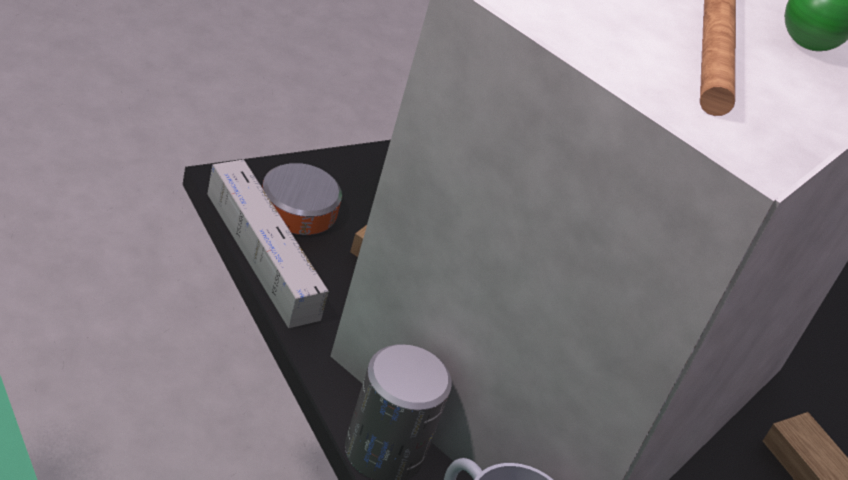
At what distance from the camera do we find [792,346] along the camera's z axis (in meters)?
1.37

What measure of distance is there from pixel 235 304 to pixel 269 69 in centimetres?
73.0

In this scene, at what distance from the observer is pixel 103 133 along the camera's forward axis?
256.9cm

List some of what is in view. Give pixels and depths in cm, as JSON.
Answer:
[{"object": "can", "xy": [303, 197], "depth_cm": 138.2}]

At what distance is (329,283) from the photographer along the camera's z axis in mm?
1346

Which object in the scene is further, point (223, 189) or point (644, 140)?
point (223, 189)

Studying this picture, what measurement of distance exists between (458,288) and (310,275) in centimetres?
22.1

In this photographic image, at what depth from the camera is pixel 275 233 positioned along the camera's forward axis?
51.90 inches

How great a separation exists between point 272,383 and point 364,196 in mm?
812

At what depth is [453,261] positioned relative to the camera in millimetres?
1106

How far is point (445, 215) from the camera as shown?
1.09 m

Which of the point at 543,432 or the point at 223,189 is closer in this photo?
the point at 543,432

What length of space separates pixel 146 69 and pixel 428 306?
1.76 metres

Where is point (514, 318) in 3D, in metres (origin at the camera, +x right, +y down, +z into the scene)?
(0.075, 0.065, 1.085)

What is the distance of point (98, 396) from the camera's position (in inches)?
82.36

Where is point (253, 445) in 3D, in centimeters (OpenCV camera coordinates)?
(-27.2, 32.8, 209.3)

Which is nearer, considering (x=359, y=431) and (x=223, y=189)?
(x=359, y=431)

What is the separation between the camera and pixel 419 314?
3.810 feet
